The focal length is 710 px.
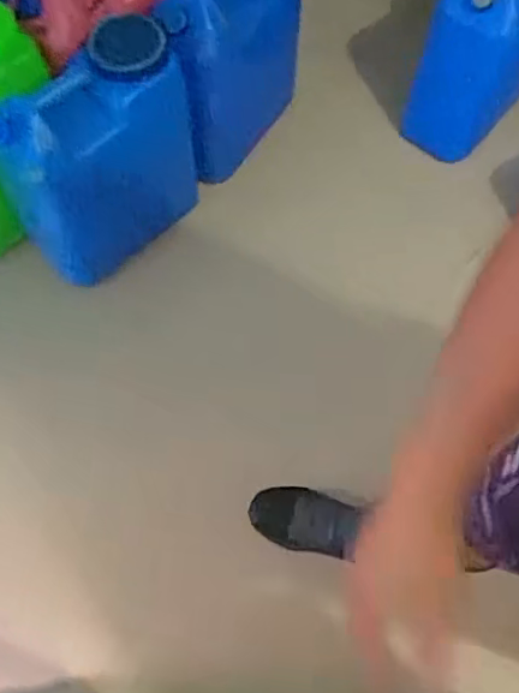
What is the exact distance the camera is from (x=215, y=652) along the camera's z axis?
1.49 meters

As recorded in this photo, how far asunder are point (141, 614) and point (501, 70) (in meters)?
1.32

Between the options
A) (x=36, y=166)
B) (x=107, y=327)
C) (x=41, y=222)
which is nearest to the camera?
(x=36, y=166)

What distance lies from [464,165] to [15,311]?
981 millimetres

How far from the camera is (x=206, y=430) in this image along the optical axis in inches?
58.66

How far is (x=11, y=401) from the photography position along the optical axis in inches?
56.36

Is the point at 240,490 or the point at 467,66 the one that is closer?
the point at 467,66

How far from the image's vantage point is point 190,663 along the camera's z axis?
1.48 m

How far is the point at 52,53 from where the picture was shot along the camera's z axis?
3.698 feet

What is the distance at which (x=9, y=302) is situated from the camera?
4.422 feet

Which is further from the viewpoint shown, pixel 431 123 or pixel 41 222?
pixel 431 123

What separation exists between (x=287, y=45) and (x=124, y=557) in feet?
3.51

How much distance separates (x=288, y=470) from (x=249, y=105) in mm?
756

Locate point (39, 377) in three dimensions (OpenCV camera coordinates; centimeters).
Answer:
(-44.0, 6.1, 142.6)

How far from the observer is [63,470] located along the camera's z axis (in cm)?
148.6

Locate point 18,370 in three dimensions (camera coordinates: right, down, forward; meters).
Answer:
(-0.478, 0.047, 1.416)

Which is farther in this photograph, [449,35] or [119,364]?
[119,364]

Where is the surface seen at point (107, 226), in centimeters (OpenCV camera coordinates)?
(-28.0, -22.2, 129.7)

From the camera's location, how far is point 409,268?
1.56 m

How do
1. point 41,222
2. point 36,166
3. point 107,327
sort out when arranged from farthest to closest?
point 107,327 → point 41,222 → point 36,166

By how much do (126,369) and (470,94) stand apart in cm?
88.0

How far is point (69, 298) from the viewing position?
1.37 metres

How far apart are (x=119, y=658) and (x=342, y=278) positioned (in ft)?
3.01
